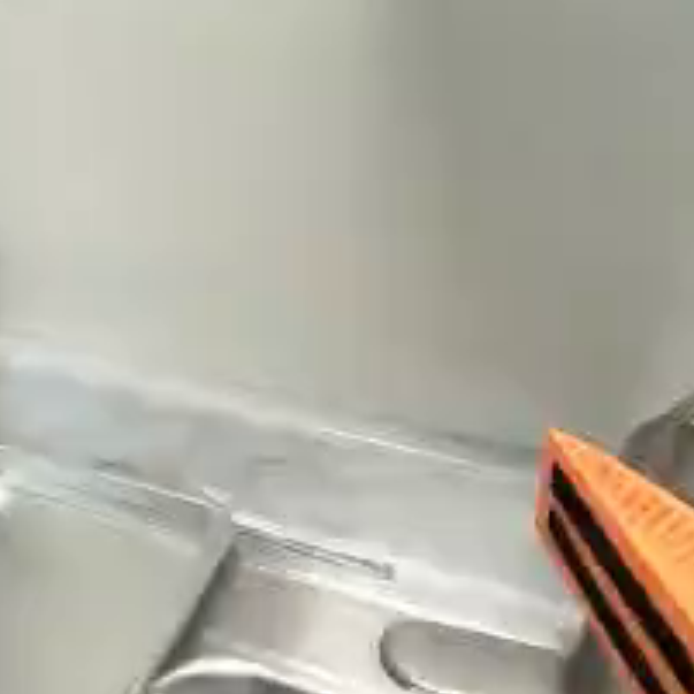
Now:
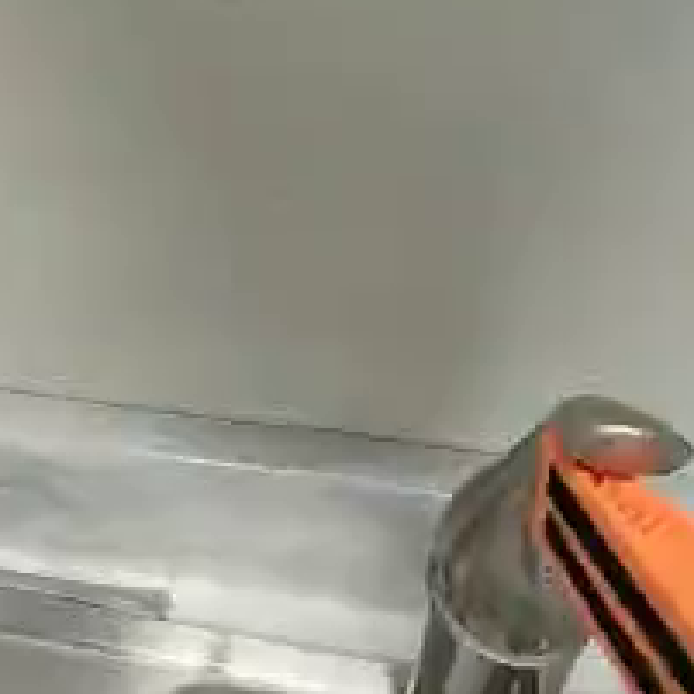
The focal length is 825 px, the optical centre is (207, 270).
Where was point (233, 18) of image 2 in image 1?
[510, 161]
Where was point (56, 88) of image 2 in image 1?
[396, 192]
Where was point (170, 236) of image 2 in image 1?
[444, 291]
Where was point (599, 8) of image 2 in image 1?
out of view
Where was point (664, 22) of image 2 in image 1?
out of view
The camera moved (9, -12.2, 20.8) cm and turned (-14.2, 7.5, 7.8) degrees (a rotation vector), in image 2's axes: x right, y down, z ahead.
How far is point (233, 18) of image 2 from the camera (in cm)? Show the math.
In image 1: (510, 161)
Lens distortion: small
With the camera's turn undone = (510, 161) rotated by (14.2, -7.5, -7.8) degrees = (377, -85)
Shift in x = 377 - 233 = 144 px
Pixels from centre = 377 - 207 = 170 px
Depth = (focal length * move right - pixels from centre * move ahead) / shift = (825 * 9 - 170 * 20.8) / 144 = (7425 - 3536) / 144 = 3889 / 144 = 27.0 cm
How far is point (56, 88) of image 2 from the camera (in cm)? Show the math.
In image 1: (396, 192)
Lens distortion: small
With the camera's turn undone = (396, 192) rotated by (14.2, -7.5, -7.8) degrees = (266, -39)
Shift in x = 266 - 56 = 210 px
Pixels from centre = 266 - 207 = 59 px
Depth = (focal length * move right - pixels from centre * move ahead) / shift = (825 * 9 - 59 * 20.8) / 210 = (7425 - 1227.2) / 210 = 6197.8 / 210 = 29.5 cm
